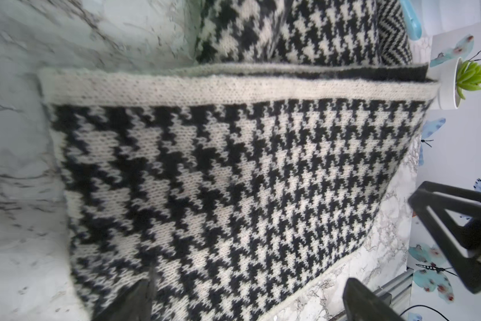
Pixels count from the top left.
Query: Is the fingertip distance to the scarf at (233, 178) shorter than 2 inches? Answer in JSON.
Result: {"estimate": false}
